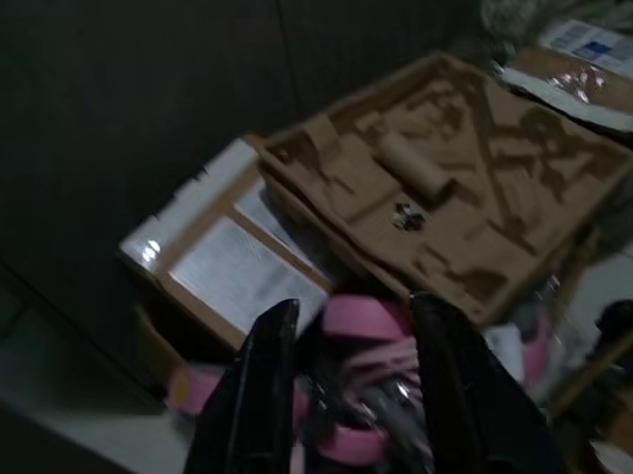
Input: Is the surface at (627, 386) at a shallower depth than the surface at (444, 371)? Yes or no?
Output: no
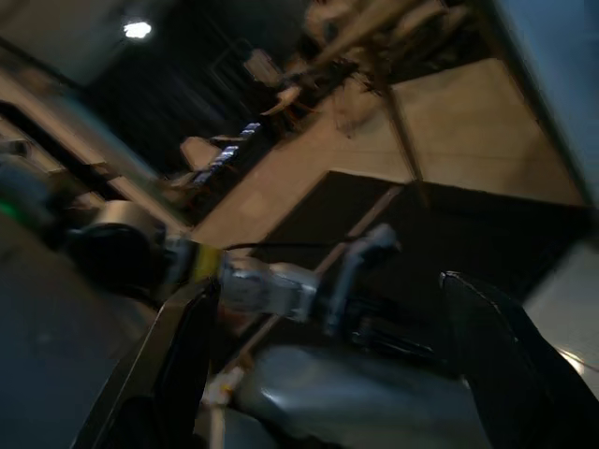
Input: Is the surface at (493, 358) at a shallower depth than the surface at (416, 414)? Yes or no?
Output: yes
